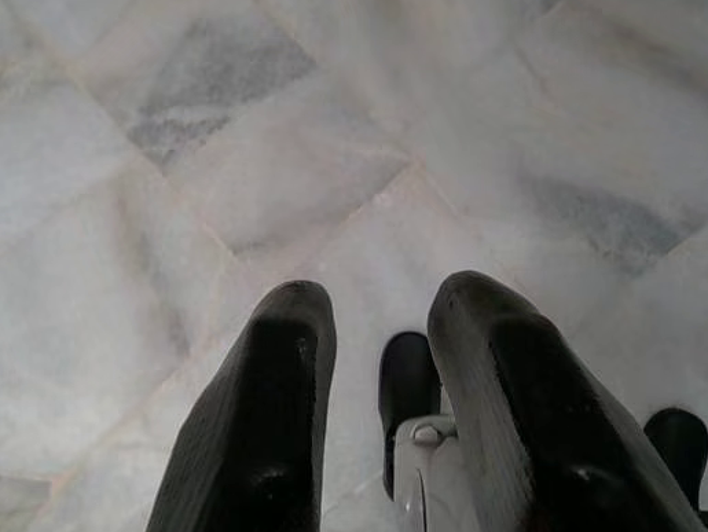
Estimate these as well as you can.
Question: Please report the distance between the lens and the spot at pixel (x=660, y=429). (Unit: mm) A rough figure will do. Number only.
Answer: 639

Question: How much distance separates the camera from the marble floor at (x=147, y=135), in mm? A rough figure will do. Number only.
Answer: 718

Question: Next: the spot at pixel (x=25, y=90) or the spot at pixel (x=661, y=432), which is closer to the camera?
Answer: spot at pixel (x=661, y=432)

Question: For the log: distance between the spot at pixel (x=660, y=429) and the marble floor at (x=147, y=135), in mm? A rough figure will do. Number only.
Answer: 715

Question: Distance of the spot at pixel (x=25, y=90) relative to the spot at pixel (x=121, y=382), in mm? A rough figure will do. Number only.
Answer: 419

